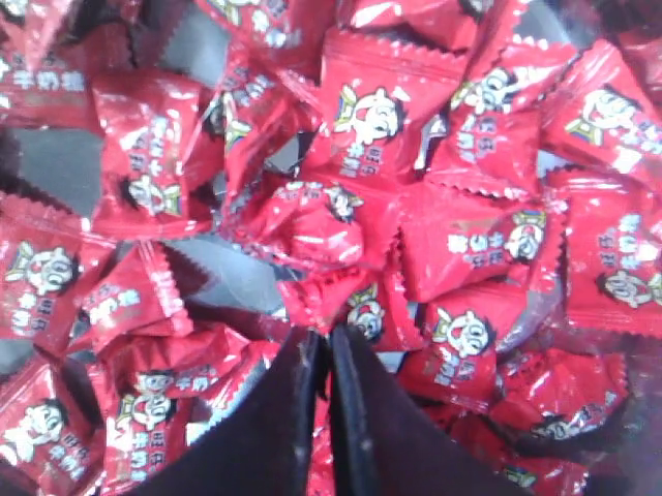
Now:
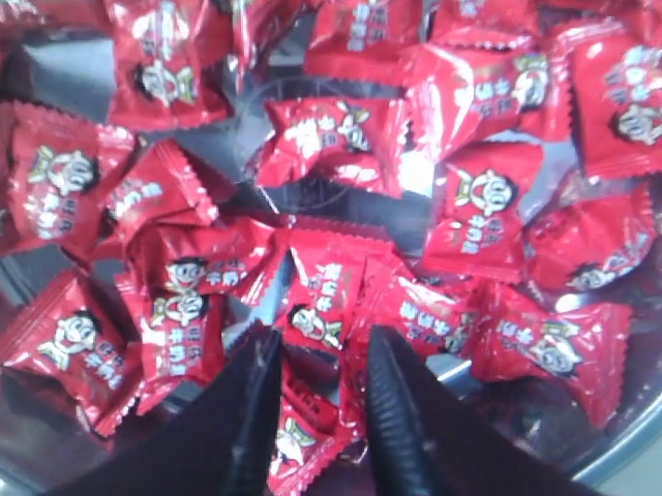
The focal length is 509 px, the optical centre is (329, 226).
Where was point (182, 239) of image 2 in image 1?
[154, 351]
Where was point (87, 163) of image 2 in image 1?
[67, 261]
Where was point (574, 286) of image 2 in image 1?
[540, 434]
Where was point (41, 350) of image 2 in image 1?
[7, 438]
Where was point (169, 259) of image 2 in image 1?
[138, 370]
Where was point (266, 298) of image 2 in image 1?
[234, 401]
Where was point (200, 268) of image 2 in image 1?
[169, 378]
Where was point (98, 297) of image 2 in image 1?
[69, 382]
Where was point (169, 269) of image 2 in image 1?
[138, 376]
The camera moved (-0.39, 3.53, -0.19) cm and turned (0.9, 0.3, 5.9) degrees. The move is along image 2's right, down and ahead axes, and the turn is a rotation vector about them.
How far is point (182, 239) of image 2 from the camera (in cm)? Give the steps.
In image 1: (154, 351)
Lens distortion: small
Corrected for the turn = (154, 351) rotated by (-0.9, -0.3, -5.9) degrees = (165, 377)
Shift in y = 377 - 239 = 138 px
Pixels from centre = 377 - 226 = 151 px
Depth = (focal length · move down - pixels from centre · move ahead) / shift = (509 · 3.53 - 151 · (-0.19)) / 138 = (1796.77 - (-28.69)) / 138 = 1825.46 / 138 = 13.2 cm
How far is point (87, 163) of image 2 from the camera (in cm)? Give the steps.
In image 1: (67, 261)
Lens distortion: small
Corrected for the turn = (67, 261) rotated by (-0.9, -0.3, -5.9) degrees = (69, 296)
Shift in y = 296 - 163 = 133 px
Pixels from centre = 296 - 226 = 70 px
Depth = (focal length · move down - pixels from centre · move ahead) / shift = (509 · 3.53 - 70 · (-0.19)) / 133 = (1796.77 - (-13.3)) / 133 = 1810.07 / 133 = 13.6 cm
